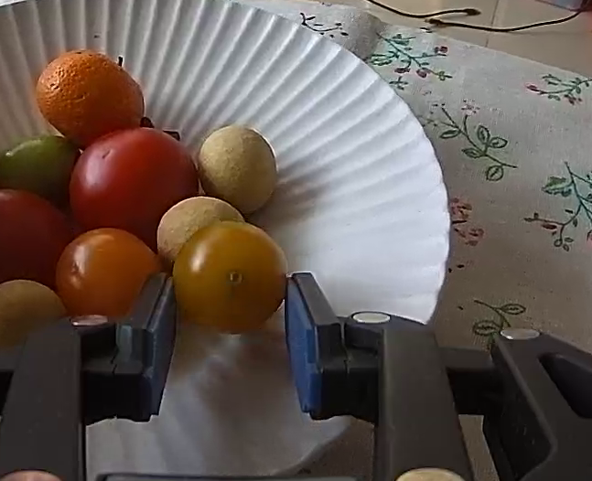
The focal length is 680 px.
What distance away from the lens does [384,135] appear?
21.0 centimetres

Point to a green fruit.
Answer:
(33, 165)

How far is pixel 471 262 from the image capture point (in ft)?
0.746

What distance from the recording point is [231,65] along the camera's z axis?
0.793 feet

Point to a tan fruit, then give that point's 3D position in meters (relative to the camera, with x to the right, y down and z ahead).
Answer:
[10, 311], at (-0.069, 0.019, 0.157)

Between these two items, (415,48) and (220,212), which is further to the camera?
(415,48)

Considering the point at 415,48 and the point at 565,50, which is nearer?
the point at 415,48

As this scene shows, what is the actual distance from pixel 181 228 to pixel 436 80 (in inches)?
6.13

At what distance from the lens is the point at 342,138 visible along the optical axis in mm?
217

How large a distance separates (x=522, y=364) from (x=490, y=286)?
0.136m

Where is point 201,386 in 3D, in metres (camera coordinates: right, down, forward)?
(-0.022, 0.036, 0.165)

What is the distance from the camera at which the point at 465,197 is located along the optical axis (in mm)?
248

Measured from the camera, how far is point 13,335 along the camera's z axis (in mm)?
156

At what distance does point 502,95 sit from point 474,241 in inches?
3.38

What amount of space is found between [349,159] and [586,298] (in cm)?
9.5

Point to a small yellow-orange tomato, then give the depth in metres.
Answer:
(230, 274), 0.147 metres

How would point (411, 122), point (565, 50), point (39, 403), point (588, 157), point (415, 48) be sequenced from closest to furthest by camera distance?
1. point (39, 403)
2. point (411, 122)
3. point (588, 157)
4. point (415, 48)
5. point (565, 50)

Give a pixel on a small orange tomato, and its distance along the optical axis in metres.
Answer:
[106,270], 0.170 metres

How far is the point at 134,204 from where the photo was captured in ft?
0.625

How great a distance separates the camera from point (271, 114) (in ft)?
0.757

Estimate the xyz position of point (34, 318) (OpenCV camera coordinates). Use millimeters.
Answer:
(-63, 21, 158)
